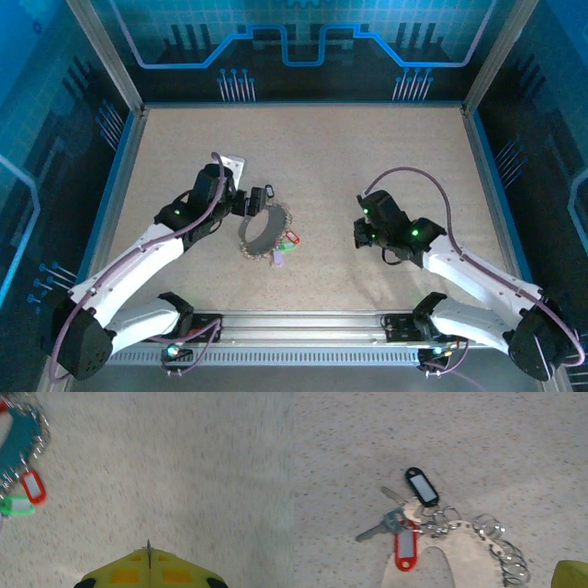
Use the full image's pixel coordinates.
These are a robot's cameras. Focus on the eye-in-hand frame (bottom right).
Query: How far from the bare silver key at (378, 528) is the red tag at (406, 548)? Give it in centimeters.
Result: Around 3.3 cm.
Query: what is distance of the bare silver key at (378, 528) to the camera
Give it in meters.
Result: Around 0.279 m.
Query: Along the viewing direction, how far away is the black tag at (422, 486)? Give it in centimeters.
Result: Around 29.6 cm.
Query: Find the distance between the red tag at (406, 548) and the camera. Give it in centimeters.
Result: Around 27.0 cm.
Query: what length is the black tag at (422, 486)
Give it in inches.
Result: Around 1.9 in.
